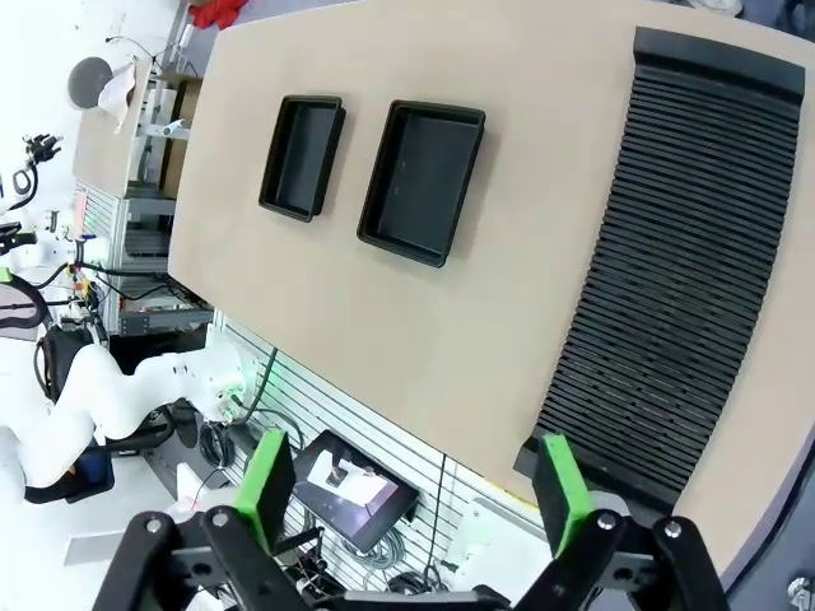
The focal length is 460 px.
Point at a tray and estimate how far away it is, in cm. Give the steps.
Location: (428, 149)
Edge pixels: (399, 254), (441, 104)
Span in pixels = √((441 − 399)² + (254 − 104)²) = 156 px
Physical span ≈ 19.1 cm
Depth = focal length × physical span / span in pixels = 460 × 19.1 / 156 = 56.3 cm
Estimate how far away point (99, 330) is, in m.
1.764
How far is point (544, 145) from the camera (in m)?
0.467
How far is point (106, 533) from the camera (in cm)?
217.0
